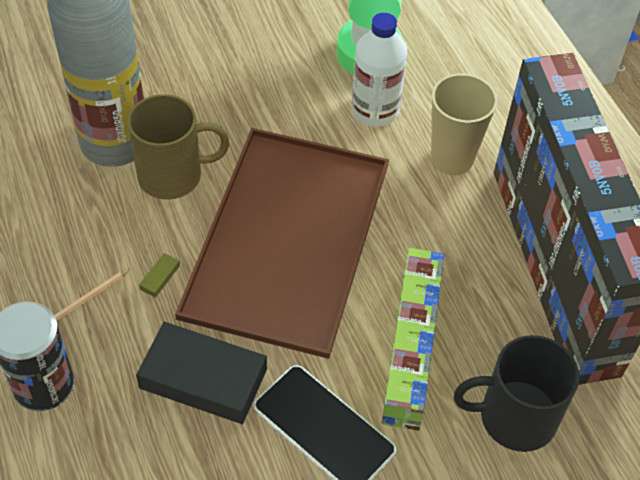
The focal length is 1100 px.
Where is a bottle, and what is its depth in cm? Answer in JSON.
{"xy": [379, 73], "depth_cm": 132.8}
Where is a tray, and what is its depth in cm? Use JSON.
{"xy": [285, 243], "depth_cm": 129.6}
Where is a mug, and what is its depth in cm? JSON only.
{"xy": [172, 159], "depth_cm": 127.2}
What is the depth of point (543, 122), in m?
1.169
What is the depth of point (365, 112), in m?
1.391
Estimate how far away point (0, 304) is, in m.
1.240
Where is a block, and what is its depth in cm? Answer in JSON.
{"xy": [159, 275], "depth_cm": 125.6}
